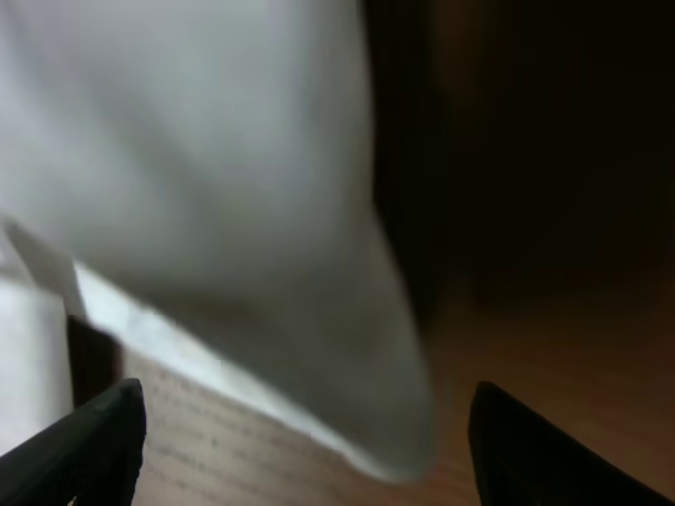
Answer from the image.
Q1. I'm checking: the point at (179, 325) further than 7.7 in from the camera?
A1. no

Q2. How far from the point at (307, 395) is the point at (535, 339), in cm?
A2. 6.2 cm

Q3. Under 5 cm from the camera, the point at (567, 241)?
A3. no

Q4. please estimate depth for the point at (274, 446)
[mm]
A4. 128 mm

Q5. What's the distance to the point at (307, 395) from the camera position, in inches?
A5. 4.7 in

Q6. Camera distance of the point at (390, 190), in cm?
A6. 11.2 cm

